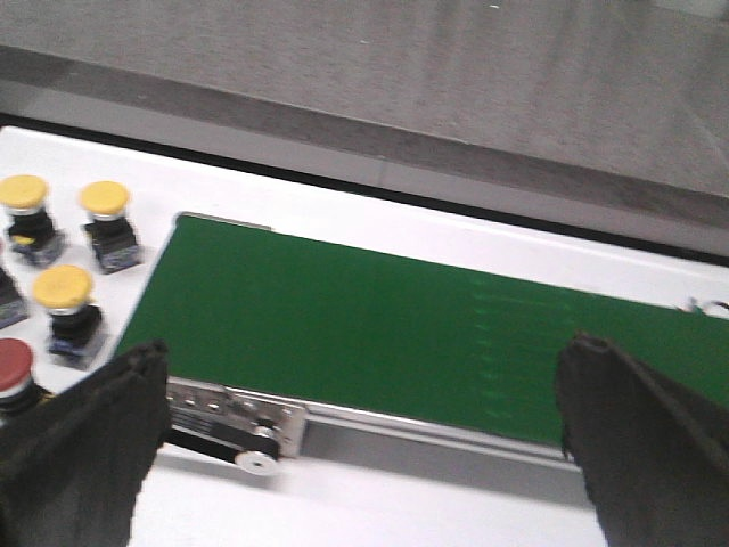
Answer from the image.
**Depth reading at the yellow buttons near (63,287)? Round it. Answer in a sentence.**
From the viewpoint of this photo, the yellow buttons near (63,287) are 0.38 m away.

**Estimate the distance between the camera and point (439,114). Round it. Answer in a sentence.**
In this image, the depth of point (439,114) is roughly 0.60 m.

**Please tell me the depth of the worktop near (103,160) as seen from the camera. Round it. Answer in a sentence.**
The estimated depth of the worktop near (103,160) from the camera is 0.60 m.

**What distance separates the worktop near (103,160) from the yellow buttons near (63,287)? Round it. Answer in a sentence.**
Measured in 3D, the distance from the worktop near (103,160) to the yellow buttons near (63,287) is 0.26 m.

